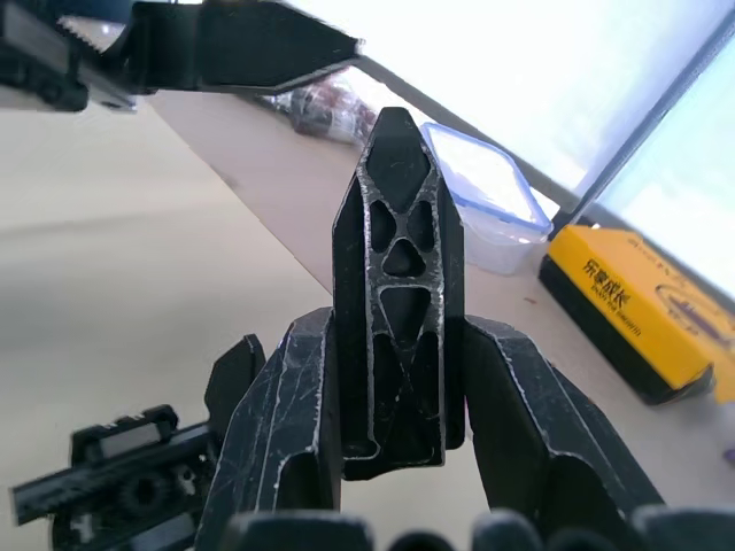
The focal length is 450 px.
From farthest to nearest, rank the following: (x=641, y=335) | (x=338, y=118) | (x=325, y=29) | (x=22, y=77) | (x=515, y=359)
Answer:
(x=338, y=118)
(x=641, y=335)
(x=325, y=29)
(x=22, y=77)
(x=515, y=359)

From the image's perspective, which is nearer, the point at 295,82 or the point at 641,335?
the point at 295,82

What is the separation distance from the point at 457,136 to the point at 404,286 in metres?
0.573

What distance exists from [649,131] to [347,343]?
0.734 meters

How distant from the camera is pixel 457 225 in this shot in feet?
0.303

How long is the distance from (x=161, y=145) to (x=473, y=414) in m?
0.443

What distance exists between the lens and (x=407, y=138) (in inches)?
3.73

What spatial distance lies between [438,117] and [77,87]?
0.779 m

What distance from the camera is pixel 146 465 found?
16.2 cm

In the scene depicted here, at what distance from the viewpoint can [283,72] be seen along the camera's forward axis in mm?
143

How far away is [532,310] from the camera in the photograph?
0.484 meters

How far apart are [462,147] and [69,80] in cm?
51.3

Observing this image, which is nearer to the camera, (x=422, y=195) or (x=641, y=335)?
(x=422, y=195)

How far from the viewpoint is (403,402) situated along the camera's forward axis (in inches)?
3.34

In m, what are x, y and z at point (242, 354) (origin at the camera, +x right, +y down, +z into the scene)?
(-0.040, 0.025, 0.143)

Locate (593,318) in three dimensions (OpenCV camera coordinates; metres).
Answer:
(0.231, 0.045, 0.462)

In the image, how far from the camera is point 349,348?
8.6cm

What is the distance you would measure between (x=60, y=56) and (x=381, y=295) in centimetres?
10.5

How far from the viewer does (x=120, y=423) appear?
0.169 metres

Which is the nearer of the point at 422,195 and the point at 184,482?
the point at 422,195

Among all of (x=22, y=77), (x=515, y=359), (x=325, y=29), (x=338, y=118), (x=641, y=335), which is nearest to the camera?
(x=515, y=359)

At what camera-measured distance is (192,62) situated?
147mm

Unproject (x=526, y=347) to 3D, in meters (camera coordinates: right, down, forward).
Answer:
(0.026, 0.012, 0.075)
